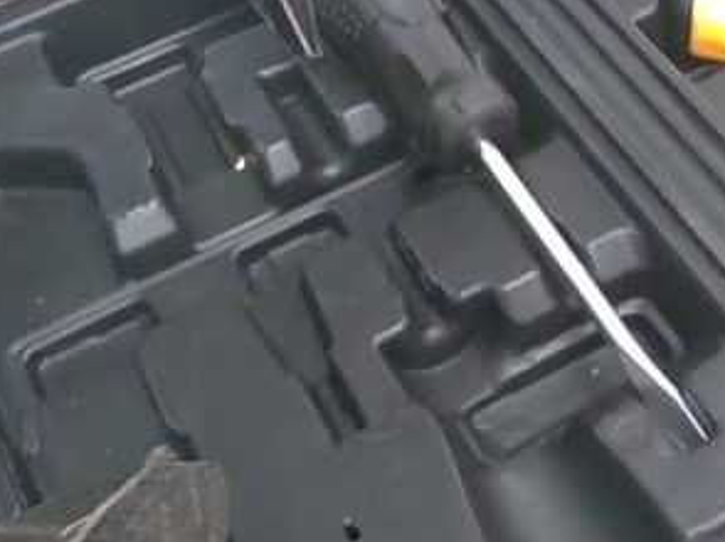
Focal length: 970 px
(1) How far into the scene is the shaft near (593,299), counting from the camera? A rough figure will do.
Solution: Estimated at 18 centimetres.
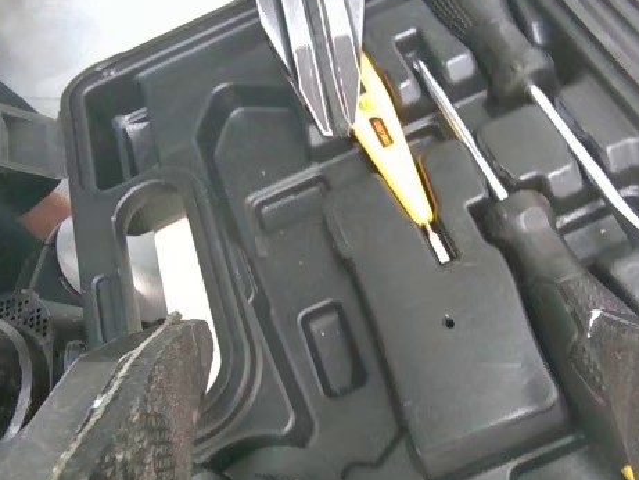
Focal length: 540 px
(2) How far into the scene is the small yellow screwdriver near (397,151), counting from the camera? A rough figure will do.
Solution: Estimated at 18 centimetres.
